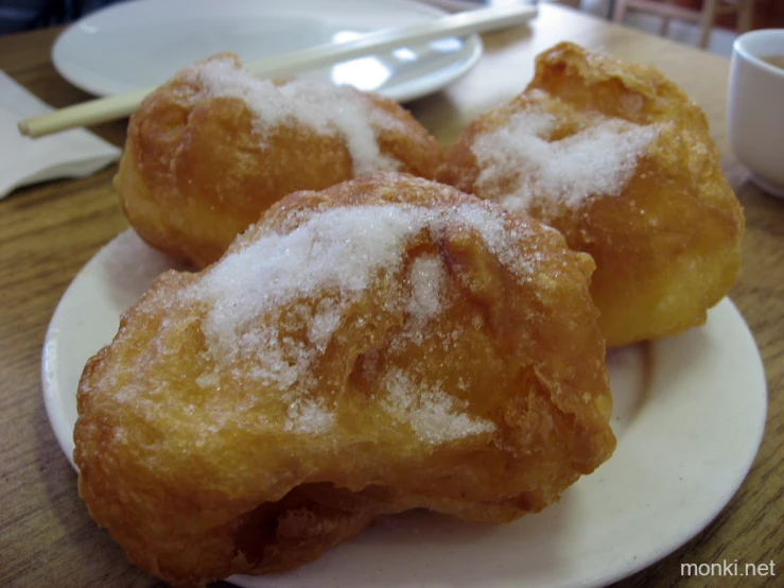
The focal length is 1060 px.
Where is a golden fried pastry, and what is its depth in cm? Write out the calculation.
Pixel: (346, 382)
Opposite edges: (79, 467), (592, 306)
Size in pixels = √((592 - 79)² + (467 - 306)²) = 538 px
True size ≈ 9.3 cm
Distance from the camera = focal length · true size / size in pixels = 1060 · 9.3 / 538 = 18.3 cm
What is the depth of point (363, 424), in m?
0.178
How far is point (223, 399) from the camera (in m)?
0.176
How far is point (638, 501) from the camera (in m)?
0.198
